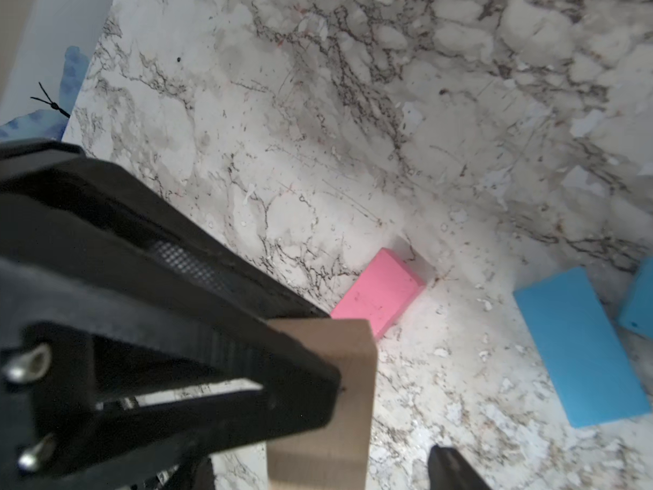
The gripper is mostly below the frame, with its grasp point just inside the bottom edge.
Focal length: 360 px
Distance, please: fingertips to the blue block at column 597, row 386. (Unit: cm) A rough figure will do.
The fingertips are 13 centimeters from the blue block at column 597, row 386.

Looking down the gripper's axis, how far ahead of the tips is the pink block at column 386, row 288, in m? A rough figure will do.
Estimated 0.11 meters.

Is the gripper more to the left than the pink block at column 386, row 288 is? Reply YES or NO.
YES

